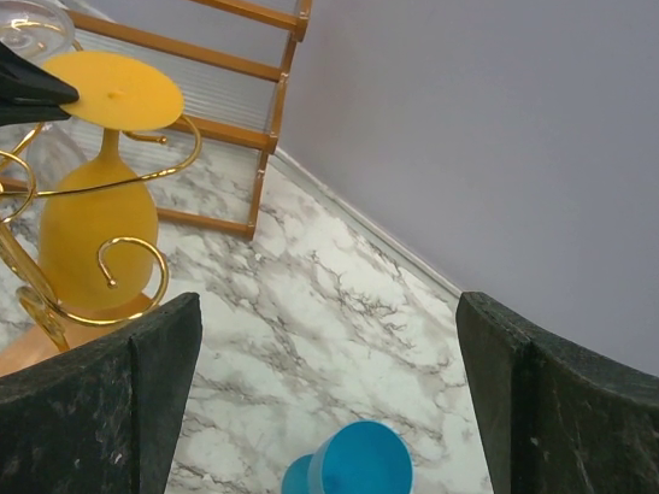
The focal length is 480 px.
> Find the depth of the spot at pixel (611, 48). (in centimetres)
It's 43.5 cm away.
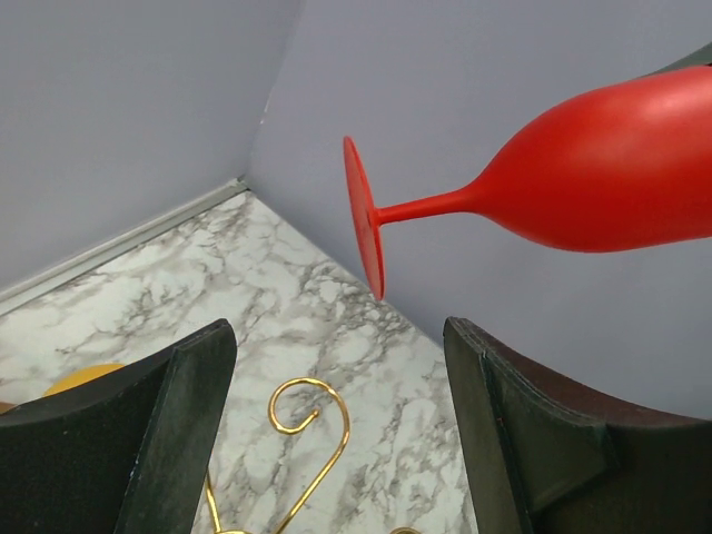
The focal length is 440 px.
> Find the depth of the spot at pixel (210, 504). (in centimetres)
It's 52.0 cm away.
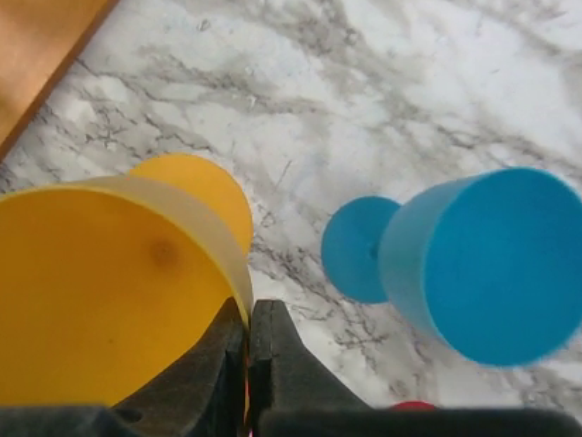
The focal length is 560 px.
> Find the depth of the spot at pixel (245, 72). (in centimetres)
It's 37.5 cm away.
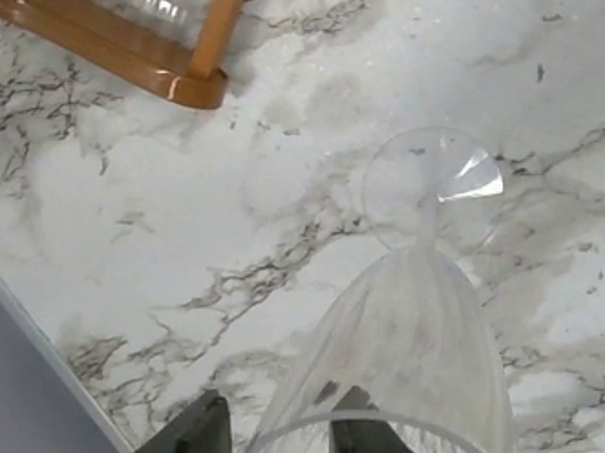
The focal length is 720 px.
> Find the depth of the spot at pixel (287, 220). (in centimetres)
It's 32.7 cm away.
